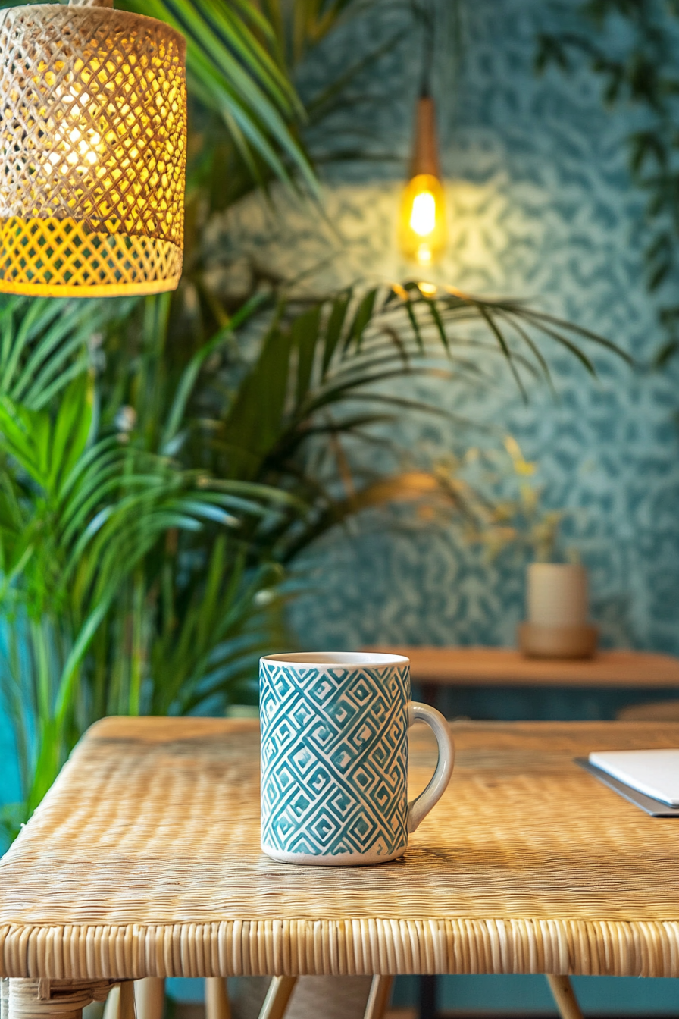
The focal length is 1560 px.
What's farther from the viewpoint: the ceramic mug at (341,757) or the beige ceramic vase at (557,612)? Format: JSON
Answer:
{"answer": "beige ceramic vase"}
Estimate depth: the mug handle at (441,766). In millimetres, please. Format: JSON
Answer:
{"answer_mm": 880}
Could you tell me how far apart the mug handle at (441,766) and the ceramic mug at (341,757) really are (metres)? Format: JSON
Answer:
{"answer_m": 0.073}
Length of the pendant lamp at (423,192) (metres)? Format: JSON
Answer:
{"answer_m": 0.251}
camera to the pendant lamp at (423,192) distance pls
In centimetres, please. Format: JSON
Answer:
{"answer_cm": 222.6}
